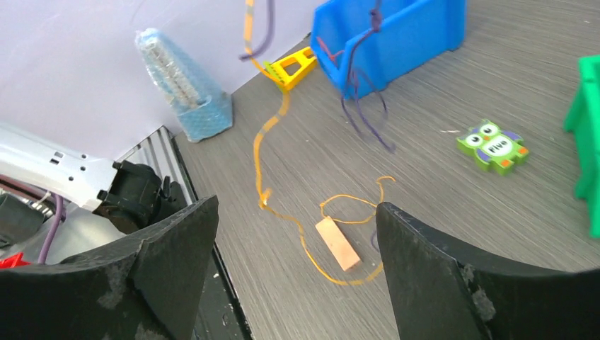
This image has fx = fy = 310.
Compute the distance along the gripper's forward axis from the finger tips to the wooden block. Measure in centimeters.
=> 8.3 cm
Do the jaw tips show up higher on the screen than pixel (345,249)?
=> yes
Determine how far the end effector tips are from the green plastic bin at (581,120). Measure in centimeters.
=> 36.1 cm
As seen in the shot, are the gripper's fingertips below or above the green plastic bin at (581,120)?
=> below
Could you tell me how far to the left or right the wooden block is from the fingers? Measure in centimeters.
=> 5.3 cm to the right
